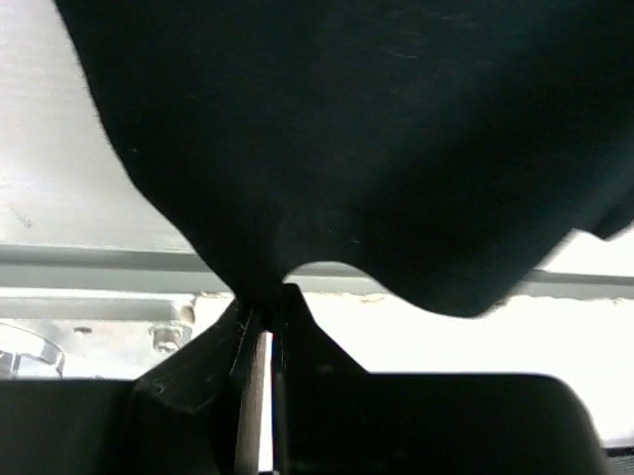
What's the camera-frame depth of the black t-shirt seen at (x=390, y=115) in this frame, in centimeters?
Approximately 10.0 centimeters.
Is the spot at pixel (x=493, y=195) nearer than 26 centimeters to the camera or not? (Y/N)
Y.
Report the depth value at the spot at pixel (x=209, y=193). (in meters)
Approximately 0.111 meters.
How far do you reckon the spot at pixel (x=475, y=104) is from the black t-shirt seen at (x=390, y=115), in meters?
Approximately 0.017 meters.
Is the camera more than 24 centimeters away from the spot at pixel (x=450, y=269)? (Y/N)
N.
